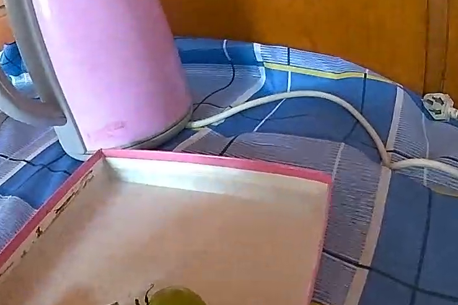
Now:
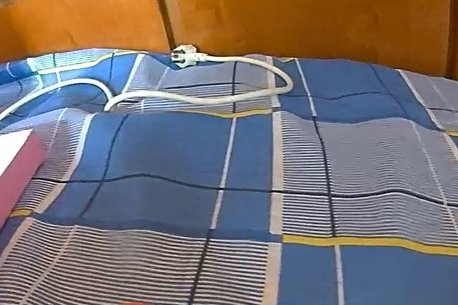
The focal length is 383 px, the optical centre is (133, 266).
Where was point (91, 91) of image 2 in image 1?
[344, 117]
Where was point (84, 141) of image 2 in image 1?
[383, 211]
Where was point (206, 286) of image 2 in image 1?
out of view
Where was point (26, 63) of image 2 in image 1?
[251, 48]
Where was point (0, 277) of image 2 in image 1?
out of view
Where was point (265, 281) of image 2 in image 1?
out of view
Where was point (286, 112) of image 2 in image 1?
out of view
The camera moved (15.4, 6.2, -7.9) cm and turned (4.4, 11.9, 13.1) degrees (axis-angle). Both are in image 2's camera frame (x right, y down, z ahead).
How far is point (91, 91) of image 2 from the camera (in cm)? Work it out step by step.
In image 1: (344, 117)
Lens distortion: too large to triangulate
Estimated depth ≈ 44.0 cm
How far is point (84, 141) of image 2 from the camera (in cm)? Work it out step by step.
In image 1: (383, 211)
Lens distortion: too large to triangulate
Estimated depth ≈ 33.0 cm
